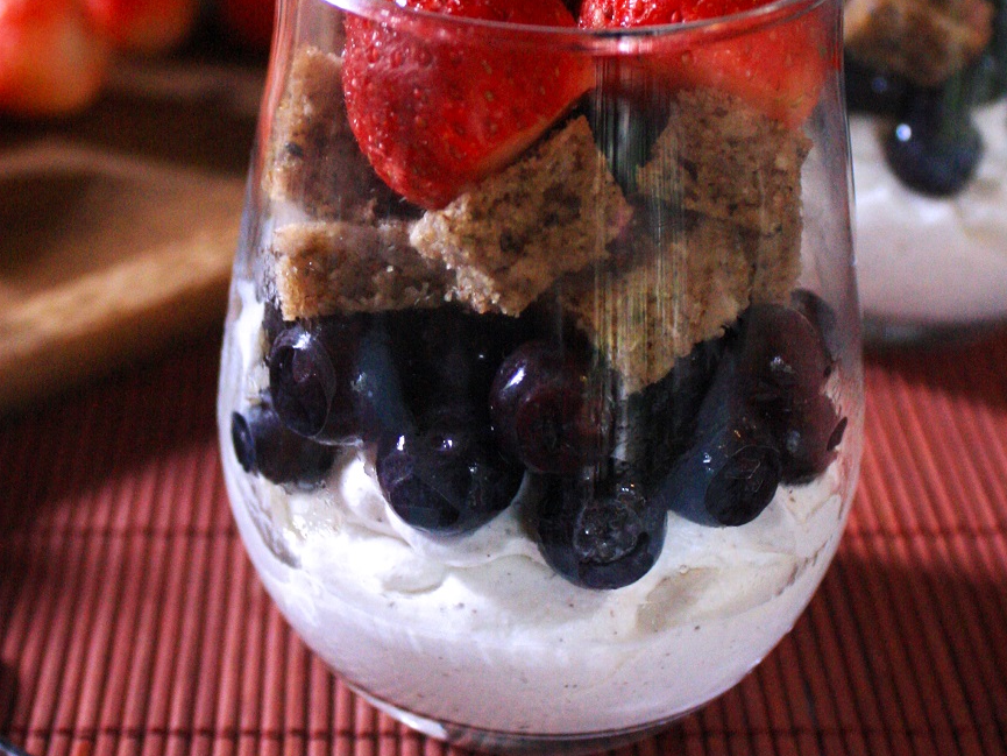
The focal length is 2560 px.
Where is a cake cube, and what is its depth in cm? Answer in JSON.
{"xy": [526, 223], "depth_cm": 30.6}
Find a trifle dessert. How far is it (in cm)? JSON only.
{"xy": [550, 278], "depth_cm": 30.7}
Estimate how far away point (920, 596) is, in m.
0.390
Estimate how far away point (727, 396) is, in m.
0.317
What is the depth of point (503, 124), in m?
0.304
